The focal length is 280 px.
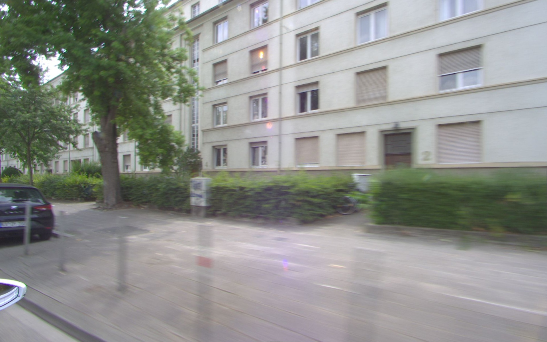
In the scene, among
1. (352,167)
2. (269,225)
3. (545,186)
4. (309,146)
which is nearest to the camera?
(545,186)

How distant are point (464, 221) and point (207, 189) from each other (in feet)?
25.1

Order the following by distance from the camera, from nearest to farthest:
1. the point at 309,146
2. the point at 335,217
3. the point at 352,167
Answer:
the point at 335,217, the point at 352,167, the point at 309,146

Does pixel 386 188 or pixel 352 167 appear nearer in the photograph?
pixel 386 188

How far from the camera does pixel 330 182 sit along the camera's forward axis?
399 inches

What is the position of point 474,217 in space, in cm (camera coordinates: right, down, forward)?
(422, 83, 588)

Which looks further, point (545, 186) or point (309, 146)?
point (309, 146)

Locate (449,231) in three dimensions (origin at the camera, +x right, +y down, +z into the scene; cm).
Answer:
(378, 114, 601)

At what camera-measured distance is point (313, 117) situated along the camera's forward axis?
16.0 m

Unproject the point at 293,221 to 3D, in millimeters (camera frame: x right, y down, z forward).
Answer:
(560, 1254, 8064)

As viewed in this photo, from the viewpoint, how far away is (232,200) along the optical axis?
9752 mm

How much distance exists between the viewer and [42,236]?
7279mm

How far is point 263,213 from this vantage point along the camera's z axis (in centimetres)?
862

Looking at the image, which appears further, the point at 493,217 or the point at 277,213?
the point at 277,213

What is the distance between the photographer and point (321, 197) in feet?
30.1

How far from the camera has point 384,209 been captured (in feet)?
22.2

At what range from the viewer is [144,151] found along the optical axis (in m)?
13.0

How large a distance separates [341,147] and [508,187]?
382 inches

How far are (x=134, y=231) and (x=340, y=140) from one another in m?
11.1

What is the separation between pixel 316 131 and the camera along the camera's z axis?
1591 cm

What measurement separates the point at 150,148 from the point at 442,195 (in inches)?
465

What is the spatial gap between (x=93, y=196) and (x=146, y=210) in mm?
8951

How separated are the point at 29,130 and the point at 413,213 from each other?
2541 cm
